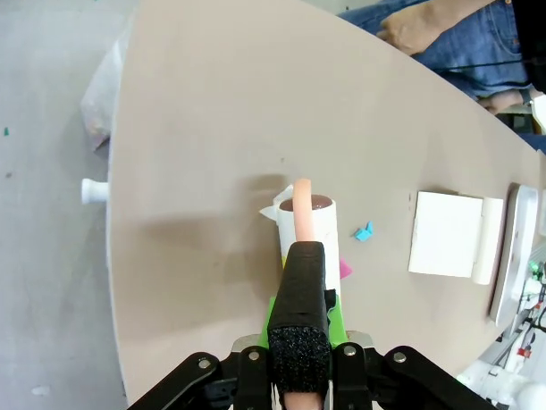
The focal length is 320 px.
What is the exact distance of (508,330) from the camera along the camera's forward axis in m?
1.571

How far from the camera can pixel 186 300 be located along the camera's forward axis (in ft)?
0.746

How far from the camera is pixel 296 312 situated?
0.344 ft

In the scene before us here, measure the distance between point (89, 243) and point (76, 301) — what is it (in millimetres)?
199

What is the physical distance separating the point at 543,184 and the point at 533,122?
142.4cm

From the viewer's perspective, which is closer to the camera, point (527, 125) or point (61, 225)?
point (61, 225)

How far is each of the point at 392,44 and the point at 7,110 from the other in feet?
3.393

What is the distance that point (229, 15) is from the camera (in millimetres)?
216

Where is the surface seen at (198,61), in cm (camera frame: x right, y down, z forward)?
(-5.2, -10.1, 21.0)

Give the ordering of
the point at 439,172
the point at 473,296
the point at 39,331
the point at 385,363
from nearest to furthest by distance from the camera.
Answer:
1. the point at 385,363
2. the point at 439,172
3. the point at 473,296
4. the point at 39,331

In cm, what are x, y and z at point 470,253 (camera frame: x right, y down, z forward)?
(24.4, 5.9, 34.8)

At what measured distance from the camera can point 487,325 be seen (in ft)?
2.184

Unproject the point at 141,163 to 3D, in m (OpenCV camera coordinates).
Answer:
(-0.085, -0.027, 0.199)

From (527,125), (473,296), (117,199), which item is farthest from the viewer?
(527,125)

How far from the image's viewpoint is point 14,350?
75.2 cm

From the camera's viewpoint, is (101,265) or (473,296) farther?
(101,265)

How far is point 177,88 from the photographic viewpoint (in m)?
0.205

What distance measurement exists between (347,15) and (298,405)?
0.784m

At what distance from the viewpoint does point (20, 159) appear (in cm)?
74.4

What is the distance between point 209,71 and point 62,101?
0.850 m

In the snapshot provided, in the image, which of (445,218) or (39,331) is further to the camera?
(39,331)

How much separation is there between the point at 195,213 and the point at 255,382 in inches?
6.03

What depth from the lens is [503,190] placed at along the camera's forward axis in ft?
1.911
